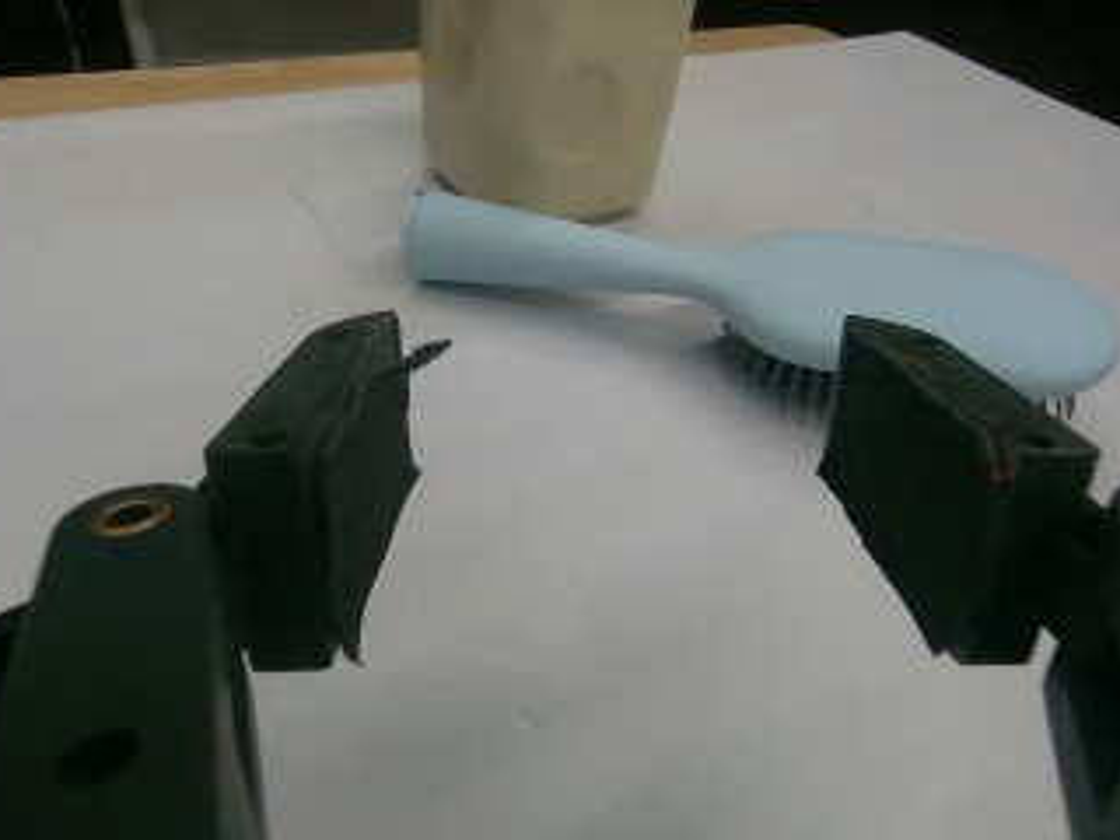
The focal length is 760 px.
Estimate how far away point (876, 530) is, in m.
0.100
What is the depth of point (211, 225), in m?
0.277
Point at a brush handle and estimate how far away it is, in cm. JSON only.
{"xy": [474, 239], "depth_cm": 24.7}
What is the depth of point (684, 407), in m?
0.238
